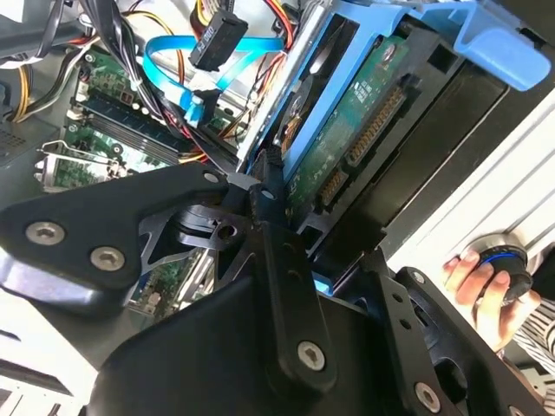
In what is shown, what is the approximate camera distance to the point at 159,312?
413mm

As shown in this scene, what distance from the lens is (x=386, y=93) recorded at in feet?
0.31

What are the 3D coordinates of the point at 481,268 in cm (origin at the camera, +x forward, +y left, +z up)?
(38.5, -23.2, -7.0)

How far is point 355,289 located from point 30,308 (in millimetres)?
81

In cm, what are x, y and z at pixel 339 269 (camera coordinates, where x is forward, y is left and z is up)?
(12.0, -2.2, -2.2)

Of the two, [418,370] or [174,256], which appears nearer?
[418,370]

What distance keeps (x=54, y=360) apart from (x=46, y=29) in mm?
235

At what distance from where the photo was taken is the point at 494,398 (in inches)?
3.04

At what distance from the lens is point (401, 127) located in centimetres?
9.4

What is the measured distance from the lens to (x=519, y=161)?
35.6 cm

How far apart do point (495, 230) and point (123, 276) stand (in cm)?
44.3

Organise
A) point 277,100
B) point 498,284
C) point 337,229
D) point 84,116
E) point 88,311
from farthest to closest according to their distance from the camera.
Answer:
1. point 498,284
2. point 84,116
3. point 277,100
4. point 337,229
5. point 88,311

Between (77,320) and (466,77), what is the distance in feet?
0.34

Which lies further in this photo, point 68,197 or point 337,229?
point 337,229

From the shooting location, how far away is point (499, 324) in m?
0.41

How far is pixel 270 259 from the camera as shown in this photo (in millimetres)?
82

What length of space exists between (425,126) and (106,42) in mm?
210

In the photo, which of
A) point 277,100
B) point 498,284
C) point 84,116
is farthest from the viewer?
point 498,284

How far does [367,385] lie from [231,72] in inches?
9.44

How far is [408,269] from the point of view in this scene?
117mm

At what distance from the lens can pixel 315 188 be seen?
0.376 ft

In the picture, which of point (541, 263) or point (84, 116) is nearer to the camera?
point (84, 116)

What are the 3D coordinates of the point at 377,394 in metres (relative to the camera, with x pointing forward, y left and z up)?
(0.069, -0.021, -0.038)
